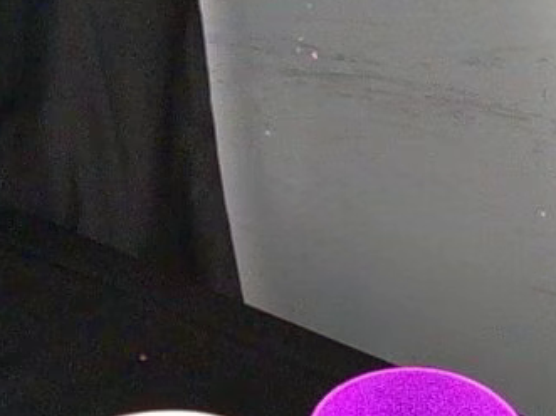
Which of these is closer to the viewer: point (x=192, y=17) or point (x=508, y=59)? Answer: point (x=508, y=59)
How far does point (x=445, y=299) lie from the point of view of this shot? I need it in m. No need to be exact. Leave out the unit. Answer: 0.82
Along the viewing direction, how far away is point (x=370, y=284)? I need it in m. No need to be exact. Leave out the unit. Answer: 0.90
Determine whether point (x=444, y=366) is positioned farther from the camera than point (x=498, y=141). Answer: Yes
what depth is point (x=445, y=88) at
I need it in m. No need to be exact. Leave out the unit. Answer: 0.74
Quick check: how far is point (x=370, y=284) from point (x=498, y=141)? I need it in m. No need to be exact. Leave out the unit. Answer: 0.28
